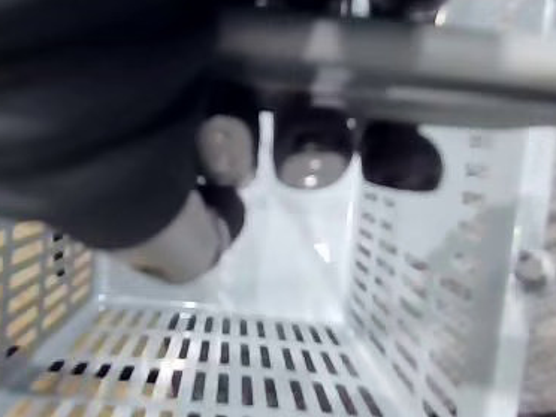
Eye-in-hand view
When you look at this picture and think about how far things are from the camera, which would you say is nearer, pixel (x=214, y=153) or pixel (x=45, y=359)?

Pixel (x=214, y=153)

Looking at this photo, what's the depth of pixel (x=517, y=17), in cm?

20.0 centimetres

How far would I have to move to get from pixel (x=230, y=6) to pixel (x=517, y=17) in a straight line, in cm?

18.2 centimetres

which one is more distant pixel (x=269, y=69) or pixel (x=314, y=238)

Pixel (x=314, y=238)

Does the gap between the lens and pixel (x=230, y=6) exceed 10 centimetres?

No

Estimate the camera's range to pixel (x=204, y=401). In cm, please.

27.4 centimetres

